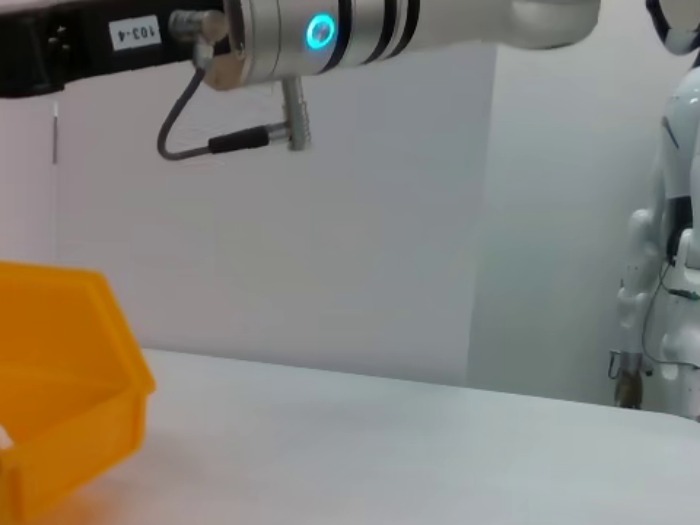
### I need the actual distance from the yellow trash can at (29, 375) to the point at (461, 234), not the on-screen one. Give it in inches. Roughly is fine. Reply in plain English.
Straight-line distance, the yellow trash can at (29, 375) to the point at (461, 234): 16 in.

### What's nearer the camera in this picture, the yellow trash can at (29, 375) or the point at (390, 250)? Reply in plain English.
The nearer to the camera, of the yellow trash can at (29, 375) and the point at (390, 250), is the yellow trash can at (29, 375).

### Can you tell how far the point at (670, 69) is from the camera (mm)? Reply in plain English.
The point at (670, 69) lies at roughly 2425 mm from the camera.

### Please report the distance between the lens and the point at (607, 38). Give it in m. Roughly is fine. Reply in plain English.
The point at (607, 38) is at a depth of 2.44 m.

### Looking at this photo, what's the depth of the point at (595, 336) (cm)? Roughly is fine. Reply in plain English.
Relative to the camera, the point at (595, 336) sits at a depth of 253 cm.

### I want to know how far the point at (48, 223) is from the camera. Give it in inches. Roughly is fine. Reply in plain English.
The z-distance from the camera to the point at (48, 223) is 34 in.

